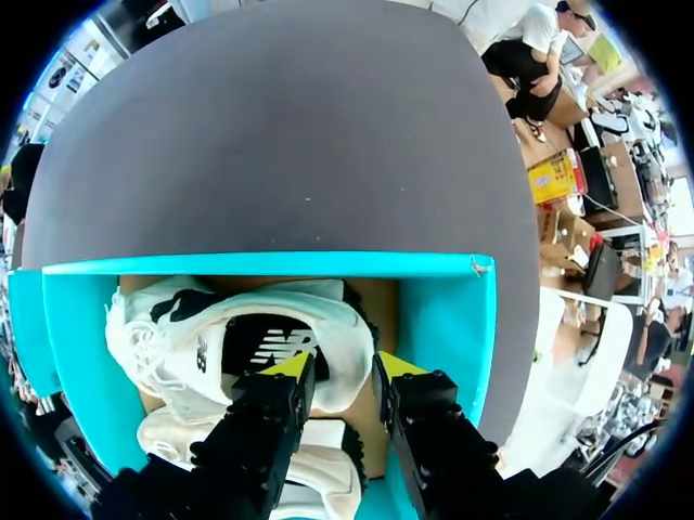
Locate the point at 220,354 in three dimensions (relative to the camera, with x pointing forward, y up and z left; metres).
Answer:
(0.113, -0.052, 0.072)

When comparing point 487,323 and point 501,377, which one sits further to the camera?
point 501,377

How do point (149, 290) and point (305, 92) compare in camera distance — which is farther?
point (305, 92)

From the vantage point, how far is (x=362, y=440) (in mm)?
214

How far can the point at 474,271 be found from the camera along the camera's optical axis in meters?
0.089

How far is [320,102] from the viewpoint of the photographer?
0.228m

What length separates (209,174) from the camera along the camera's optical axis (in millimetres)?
215

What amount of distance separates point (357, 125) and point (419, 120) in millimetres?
82

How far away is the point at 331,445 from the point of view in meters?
0.174

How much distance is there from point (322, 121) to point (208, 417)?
0.978 feet

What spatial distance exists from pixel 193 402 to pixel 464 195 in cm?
32.6

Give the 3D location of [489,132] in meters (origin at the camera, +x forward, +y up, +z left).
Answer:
(0.247, 0.196, -0.214)

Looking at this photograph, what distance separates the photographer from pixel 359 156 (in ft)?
0.751

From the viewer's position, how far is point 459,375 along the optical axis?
10.5cm

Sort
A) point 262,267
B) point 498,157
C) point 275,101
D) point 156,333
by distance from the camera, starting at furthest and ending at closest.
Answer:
point 498,157
point 275,101
point 156,333
point 262,267

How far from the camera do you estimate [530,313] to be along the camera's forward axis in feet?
0.802

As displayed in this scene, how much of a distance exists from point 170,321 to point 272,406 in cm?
11.5

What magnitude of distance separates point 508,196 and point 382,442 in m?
0.357

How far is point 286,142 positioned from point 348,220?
11.4cm

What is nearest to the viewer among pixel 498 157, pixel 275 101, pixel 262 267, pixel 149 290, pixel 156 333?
pixel 262 267

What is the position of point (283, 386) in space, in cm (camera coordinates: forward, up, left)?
(7.7, -4.6, 2.3)

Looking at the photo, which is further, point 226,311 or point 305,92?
point 305,92

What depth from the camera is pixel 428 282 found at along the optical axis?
151 millimetres
